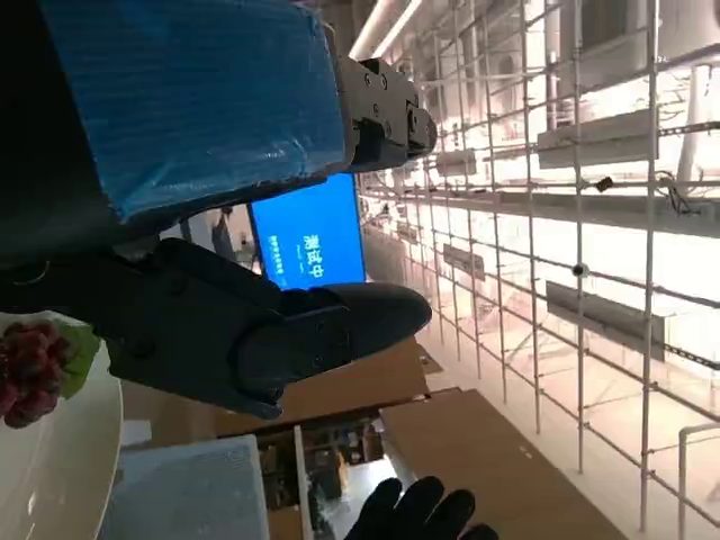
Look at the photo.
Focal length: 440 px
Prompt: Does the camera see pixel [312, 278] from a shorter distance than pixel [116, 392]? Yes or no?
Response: no

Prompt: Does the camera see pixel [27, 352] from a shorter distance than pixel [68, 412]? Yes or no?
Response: yes

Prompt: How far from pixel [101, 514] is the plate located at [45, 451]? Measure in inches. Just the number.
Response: 3.0

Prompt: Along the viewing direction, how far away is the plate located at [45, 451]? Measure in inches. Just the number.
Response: 14.8

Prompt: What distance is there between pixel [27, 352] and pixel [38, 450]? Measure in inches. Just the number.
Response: 3.7

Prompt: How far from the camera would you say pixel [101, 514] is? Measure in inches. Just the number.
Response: 14.1

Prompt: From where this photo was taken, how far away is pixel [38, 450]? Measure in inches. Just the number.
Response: 14.5

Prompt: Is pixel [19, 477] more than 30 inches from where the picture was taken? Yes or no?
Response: no

